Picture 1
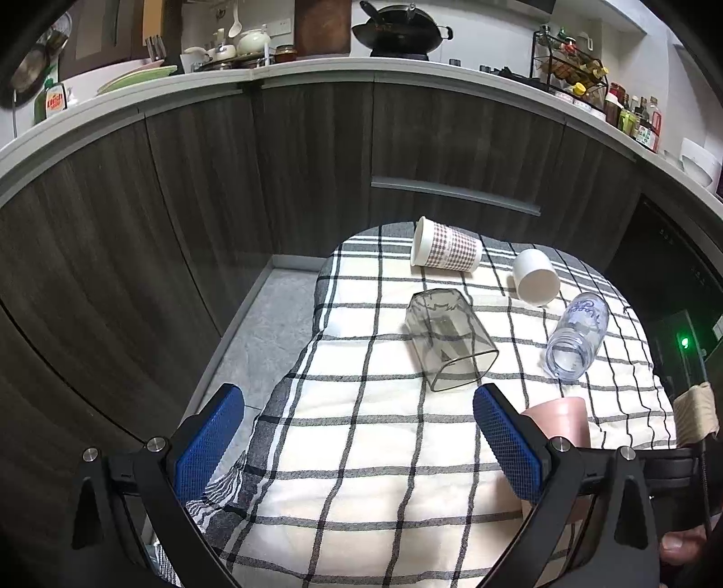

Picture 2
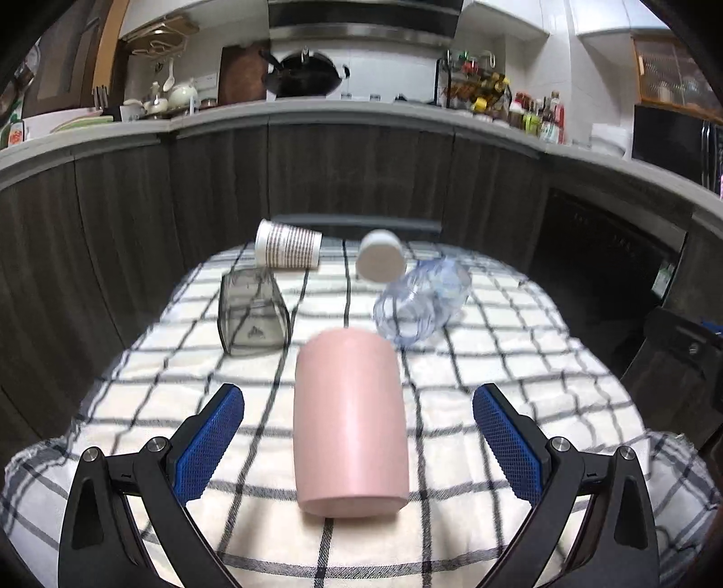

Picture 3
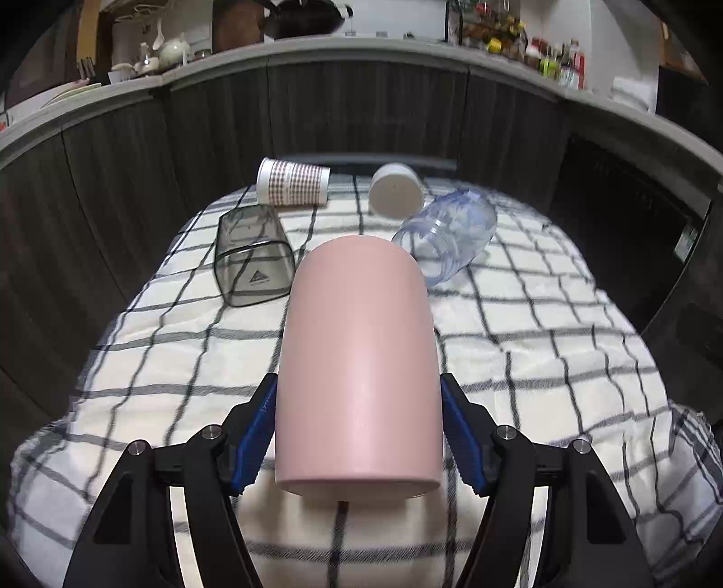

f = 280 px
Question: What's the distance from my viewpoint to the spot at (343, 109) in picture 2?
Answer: 0.676 meters.

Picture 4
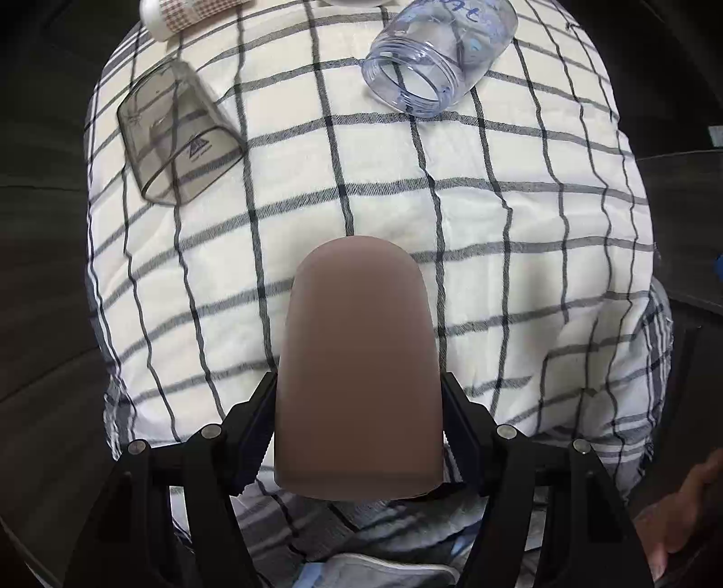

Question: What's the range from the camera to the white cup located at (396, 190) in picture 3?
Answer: 0.304 meters.

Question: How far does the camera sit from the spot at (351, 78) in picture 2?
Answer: 1.030 meters.

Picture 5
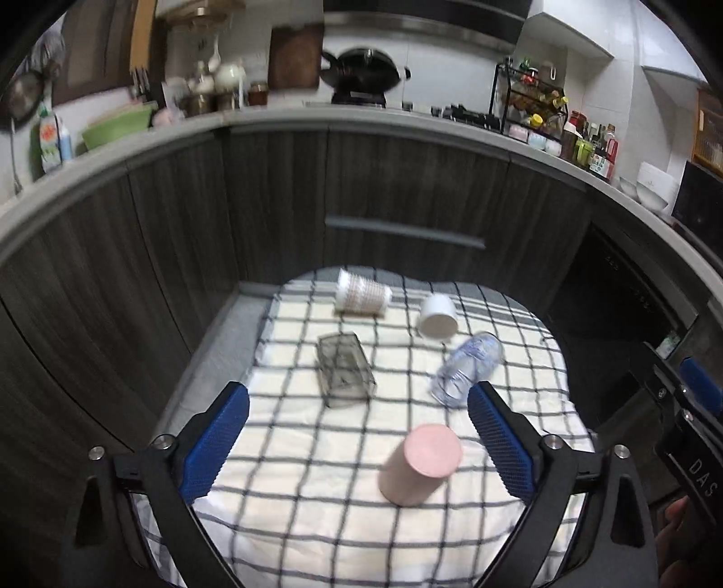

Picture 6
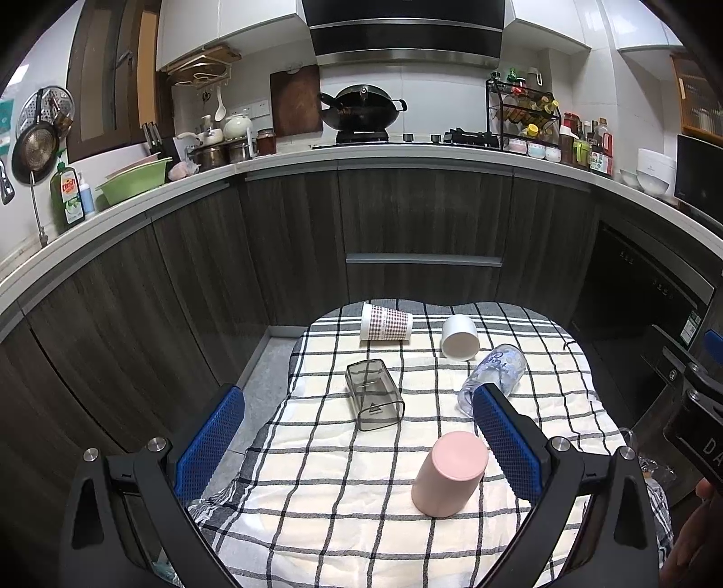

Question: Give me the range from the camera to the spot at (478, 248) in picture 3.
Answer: 0.241 meters.

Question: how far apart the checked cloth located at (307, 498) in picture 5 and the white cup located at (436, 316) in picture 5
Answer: 0.325 meters.

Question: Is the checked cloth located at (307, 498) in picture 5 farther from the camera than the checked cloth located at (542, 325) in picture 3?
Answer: Yes.

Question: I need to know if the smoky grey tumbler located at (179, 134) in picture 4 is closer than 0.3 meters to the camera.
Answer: Yes.

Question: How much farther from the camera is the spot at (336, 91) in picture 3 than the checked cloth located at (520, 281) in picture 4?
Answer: 0.445 meters.

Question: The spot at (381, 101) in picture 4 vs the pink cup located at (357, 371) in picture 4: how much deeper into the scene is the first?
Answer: 0.064 meters.

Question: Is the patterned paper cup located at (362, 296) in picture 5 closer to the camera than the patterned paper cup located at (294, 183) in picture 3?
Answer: No.

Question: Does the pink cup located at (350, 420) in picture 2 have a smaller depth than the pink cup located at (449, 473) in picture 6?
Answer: Yes.

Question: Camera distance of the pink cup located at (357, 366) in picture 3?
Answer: 0.088 meters.

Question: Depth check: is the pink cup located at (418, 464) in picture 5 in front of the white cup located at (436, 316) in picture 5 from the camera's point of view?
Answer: Yes.

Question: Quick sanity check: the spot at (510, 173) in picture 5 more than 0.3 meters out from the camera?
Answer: Yes.

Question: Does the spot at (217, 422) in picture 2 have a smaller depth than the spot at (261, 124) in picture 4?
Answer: Yes.

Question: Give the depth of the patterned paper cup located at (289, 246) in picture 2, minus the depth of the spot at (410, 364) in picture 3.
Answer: 0.291 meters.

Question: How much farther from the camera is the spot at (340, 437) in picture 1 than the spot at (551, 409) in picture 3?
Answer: 0.069 meters.

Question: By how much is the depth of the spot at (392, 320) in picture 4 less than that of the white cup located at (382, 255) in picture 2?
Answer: 0.256 meters.

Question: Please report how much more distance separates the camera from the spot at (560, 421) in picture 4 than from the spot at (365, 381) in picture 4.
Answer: 0.120 meters.

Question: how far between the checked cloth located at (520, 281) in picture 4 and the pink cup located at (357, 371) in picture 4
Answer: 0.154 meters.

